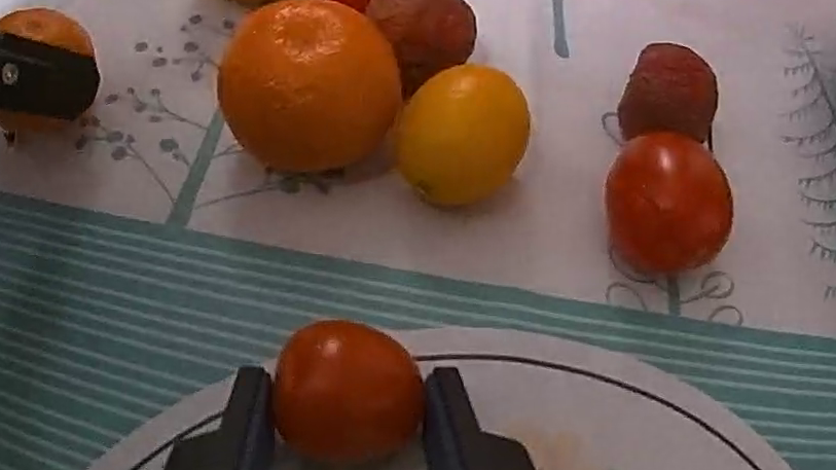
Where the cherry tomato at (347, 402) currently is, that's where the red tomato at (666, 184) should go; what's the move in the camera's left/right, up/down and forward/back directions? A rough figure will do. Left 7 cm; down 4 cm; back 2 cm.
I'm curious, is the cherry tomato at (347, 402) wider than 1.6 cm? Yes.
